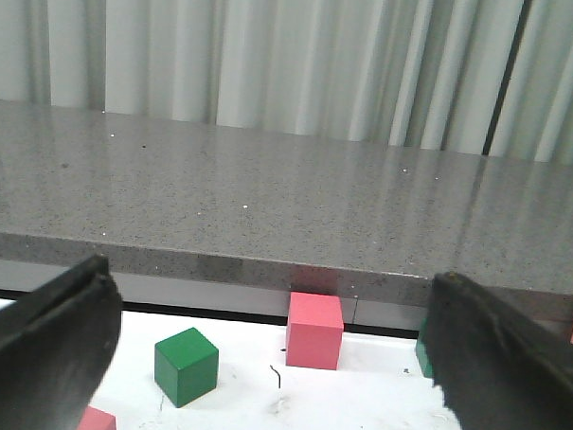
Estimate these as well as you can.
> In three-dimensional space, how far apart are the surface at (x=456, y=133) and the surface at (x=307, y=4), in inches? Leave out the unit.
19.2
> Give me the depth of the surface at (x=384, y=119). Report lengths in inches. Leave out the unit.
45.8
> Which of the two, the surface at (x=149, y=317) or the surface at (x=42, y=9), is further from the camera?
surface at (x=42, y=9)
